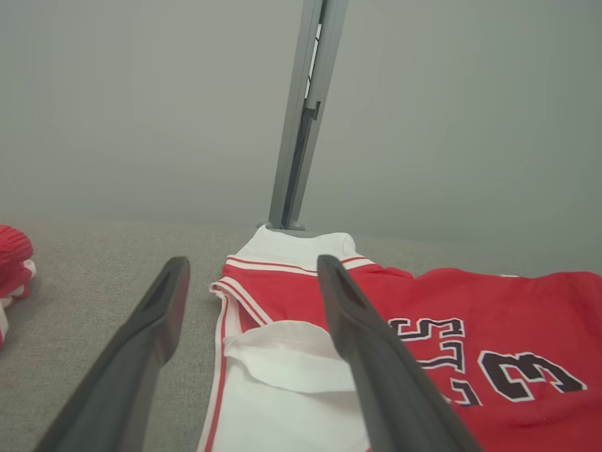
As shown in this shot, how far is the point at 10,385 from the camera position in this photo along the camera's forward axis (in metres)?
0.155

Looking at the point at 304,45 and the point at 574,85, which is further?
the point at 574,85

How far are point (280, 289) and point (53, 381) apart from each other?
17.3 cm

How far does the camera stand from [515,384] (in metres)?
0.236

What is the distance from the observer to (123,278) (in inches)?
10.20

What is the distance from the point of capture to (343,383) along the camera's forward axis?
0.634ft

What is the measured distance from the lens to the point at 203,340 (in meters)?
0.216

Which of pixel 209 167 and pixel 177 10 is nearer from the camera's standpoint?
pixel 177 10

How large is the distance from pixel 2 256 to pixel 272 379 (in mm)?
187

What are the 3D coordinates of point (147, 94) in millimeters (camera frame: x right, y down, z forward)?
(-270, -233, 540)

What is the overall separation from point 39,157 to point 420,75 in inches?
28.81

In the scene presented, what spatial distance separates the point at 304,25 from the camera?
558mm

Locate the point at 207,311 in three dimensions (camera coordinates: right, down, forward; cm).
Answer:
(-7.4, 6.8, 24.3)

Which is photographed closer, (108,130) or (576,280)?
(576,280)

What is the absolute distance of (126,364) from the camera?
6.1 cm

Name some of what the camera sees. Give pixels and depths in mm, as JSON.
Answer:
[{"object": "jersey", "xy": [494, 319], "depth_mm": 301}]

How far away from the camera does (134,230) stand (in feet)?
1.125

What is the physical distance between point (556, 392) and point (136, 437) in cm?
28.7
